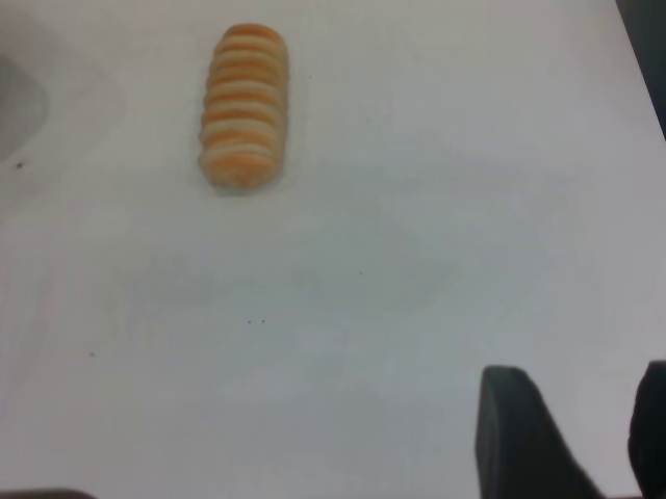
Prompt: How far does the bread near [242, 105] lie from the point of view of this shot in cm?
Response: 47.6 cm

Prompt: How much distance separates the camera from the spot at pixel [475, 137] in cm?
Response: 51.5 cm

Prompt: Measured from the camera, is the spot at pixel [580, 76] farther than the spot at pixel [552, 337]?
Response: Yes

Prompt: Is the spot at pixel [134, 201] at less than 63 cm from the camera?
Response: Yes

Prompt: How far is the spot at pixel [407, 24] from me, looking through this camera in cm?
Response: 57.0 cm

